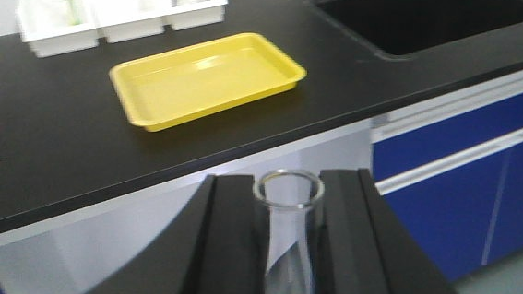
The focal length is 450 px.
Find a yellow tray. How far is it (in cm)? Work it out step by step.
Position in the image: (169, 88)
Edges: (122, 102), (281, 52)
Size in the image = sqrt((281 - 122)^2 + (102 - 52)^2) = 167 px
Physical size: about 32.9 cm
Depth = focal length * physical size / size in the image = 450 * 32.9 / 167 = 88.7 cm
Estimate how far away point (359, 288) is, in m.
0.08
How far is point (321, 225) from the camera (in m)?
0.10
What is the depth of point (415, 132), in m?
0.93
